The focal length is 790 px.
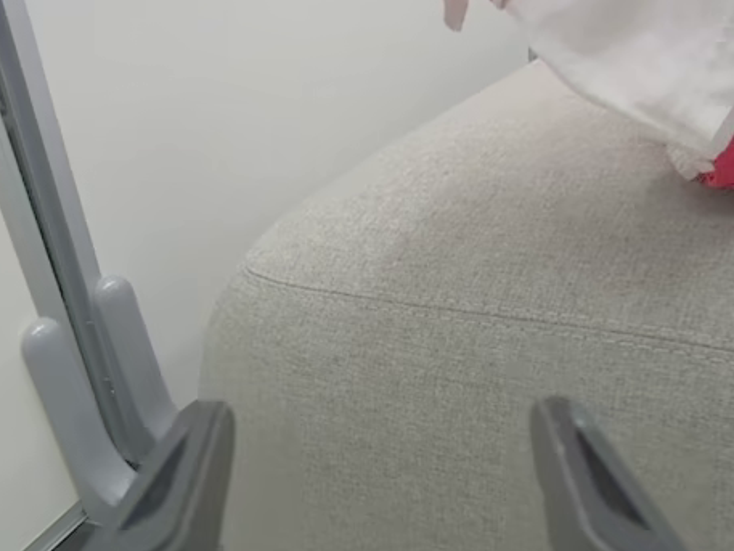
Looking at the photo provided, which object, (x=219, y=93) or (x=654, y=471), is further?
(x=219, y=93)

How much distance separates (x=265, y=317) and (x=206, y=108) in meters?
0.413

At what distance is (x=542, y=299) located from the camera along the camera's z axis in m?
0.333

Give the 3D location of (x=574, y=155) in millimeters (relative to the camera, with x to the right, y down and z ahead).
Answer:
(112, -64, 426)

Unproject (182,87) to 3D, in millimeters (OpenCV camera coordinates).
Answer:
(-164, -167, 737)

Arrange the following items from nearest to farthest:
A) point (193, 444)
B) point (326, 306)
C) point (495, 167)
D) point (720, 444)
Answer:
point (193, 444) < point (720, 444) < point (326, 306) < point (495, 167)

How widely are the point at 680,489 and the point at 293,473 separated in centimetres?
19.6

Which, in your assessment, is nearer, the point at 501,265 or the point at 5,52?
the point at 501,265

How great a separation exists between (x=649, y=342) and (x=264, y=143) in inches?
24.18

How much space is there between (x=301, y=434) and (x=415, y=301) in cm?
9.3

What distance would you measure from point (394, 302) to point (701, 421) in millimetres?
146

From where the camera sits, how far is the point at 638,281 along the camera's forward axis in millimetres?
320

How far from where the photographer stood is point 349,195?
0.464 meters

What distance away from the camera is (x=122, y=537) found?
0.267ft

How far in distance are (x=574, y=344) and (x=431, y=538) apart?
0.121m

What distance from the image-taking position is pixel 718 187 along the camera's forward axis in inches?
13.96

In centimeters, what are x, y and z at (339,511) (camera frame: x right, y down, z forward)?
(-1.3, 12.1, 39.2)

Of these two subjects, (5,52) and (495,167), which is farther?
(5,52)

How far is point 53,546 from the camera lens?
65.3 centimetres

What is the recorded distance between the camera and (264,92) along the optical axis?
0.843 meters

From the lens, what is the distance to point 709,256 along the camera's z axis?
31.9 cm

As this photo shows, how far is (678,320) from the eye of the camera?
0.301 m

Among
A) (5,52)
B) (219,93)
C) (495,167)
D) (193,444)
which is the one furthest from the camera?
(219,93)
